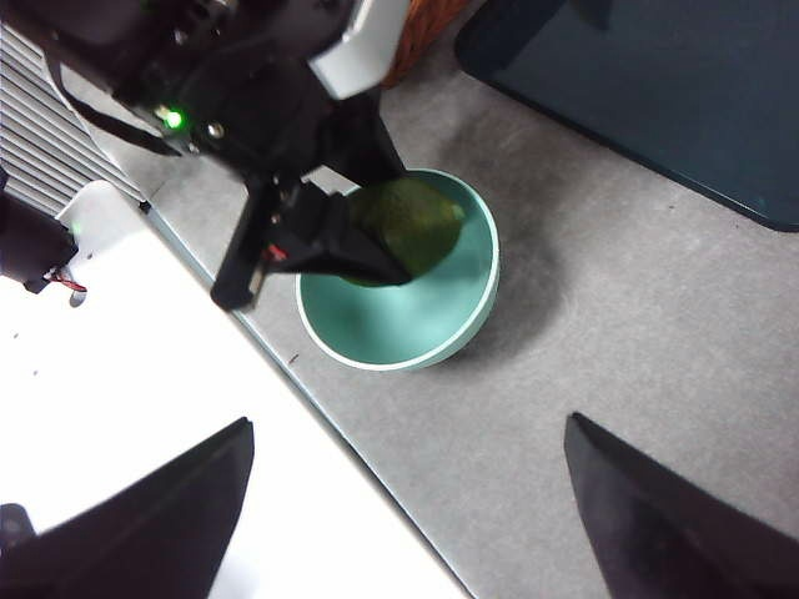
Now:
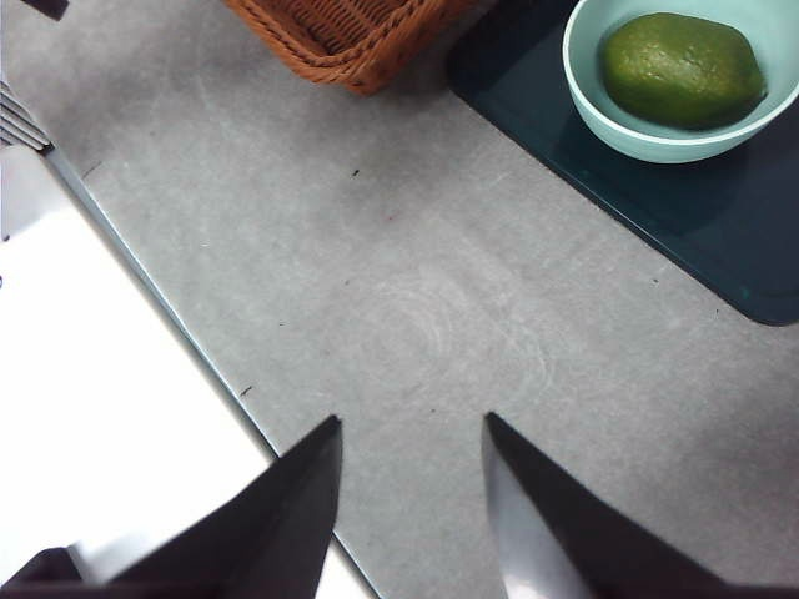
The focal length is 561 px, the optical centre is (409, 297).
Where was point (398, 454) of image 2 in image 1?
[434, 400]
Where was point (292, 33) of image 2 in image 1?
hidden
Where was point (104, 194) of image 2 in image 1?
[168, 209]
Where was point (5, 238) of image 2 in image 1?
[88, 256]
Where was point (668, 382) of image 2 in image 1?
[693, 300]
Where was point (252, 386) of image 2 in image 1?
[299, 353]
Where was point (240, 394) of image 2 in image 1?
[288, 363]
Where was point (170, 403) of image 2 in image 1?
[228, 377]
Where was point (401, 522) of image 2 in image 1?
[440, 462]
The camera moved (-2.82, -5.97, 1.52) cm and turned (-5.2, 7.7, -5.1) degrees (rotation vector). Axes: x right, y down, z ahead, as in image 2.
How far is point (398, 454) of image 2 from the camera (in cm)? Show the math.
Match in image 1: (434, 400)
Lens distortion: small
Without the rotation = (434, 400) rotated by (5.2, -7.7, 5.1) degrees = (352, 347)
Parallax in y = 347 - 454 = -107 px
Pixels from centre = 347 - 297 = 50 px
Depth = (focal length * move down - pixels from centre * move ahead) / parallax = (561 * (-5.97) - 50 * 1.52) / (-107) = (-3349.17 - 76) / (-107) = -3425.17 / (-107) = 32.0 cm
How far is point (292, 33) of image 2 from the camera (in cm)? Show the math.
Match in image 1: hidden, so can't triangulate
Depth ≈ 36.6 cm
